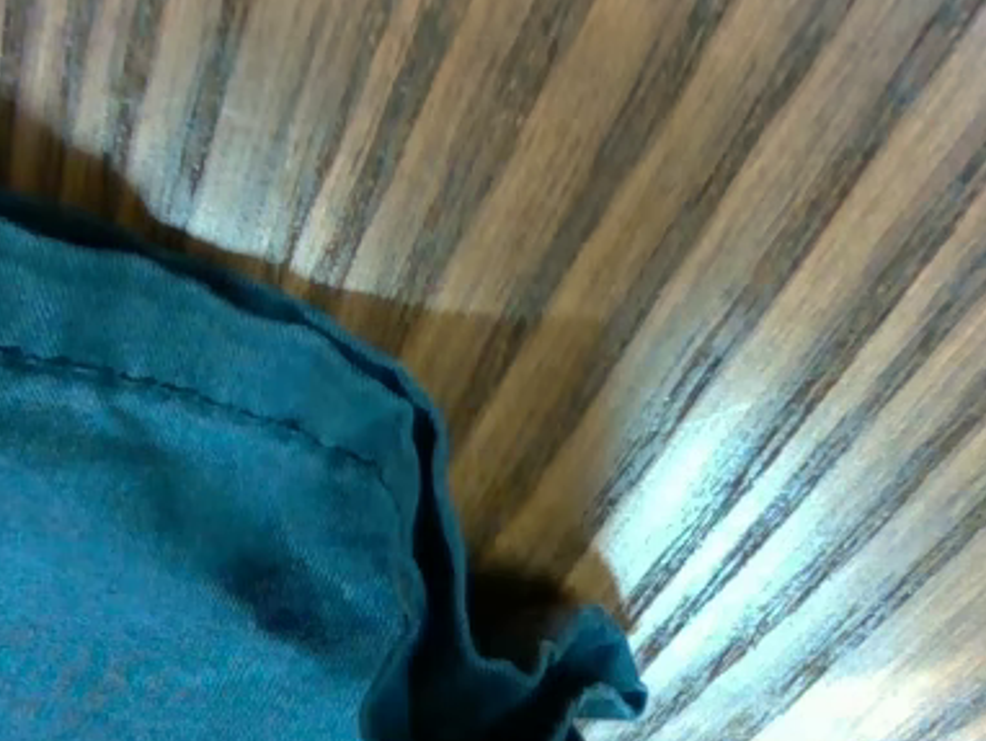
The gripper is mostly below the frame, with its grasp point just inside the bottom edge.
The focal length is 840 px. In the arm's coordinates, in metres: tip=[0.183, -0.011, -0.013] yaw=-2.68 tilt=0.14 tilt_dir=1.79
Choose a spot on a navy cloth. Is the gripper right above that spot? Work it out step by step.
Navy cloth: at (83, 651)
Going straight down, the gripper lands at: (507, 714)
Gap right in the image ≈ -0.046 m
Gap up in the image ≈ 0.009 m
Image right, in the arm's axes = (cos(yaw), sin(yaw)) = (cos(-2.68), sin(-2.68)) = (-0.895, -0.445)
Image up, in the arm's axes = (-sin(yaw), cos(yaw)) = (0.445, -0.895)
Move = gap right × image right + gap up × image up = -0.046 × (-0.895, -0.445) + 0.009 × (0.445, -0.895) = (0.045, 0.012) m
New position = tip + move = (0.183, -0.011) + (0.045, 0.012) = (0.228, 0.001) m
Distance to move = √(0.045² + 0.012²) = 0.047 m
Lined up (within 0.02 m)? 0.047 ≥ 0.02, so no
